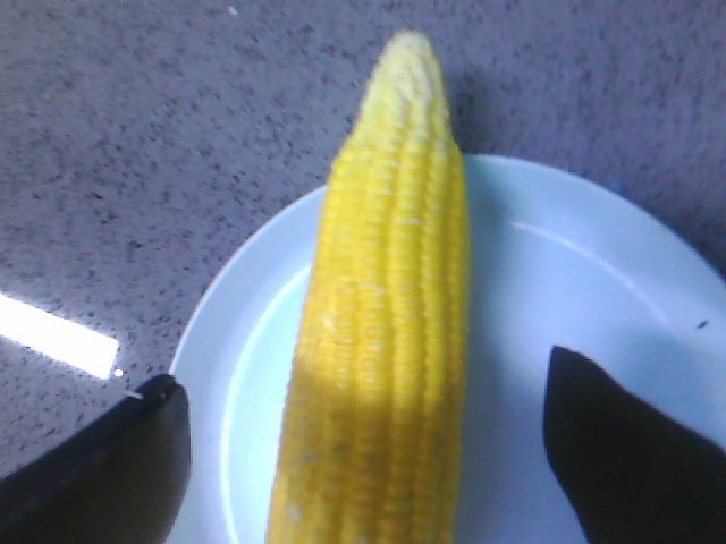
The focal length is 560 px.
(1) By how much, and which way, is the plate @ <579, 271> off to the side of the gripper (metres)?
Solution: 0.062 m right
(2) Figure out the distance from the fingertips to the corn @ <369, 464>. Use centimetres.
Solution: 1.9 cm
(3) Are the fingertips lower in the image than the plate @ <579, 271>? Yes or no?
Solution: yes
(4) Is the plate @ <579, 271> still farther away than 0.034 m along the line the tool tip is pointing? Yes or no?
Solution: yes
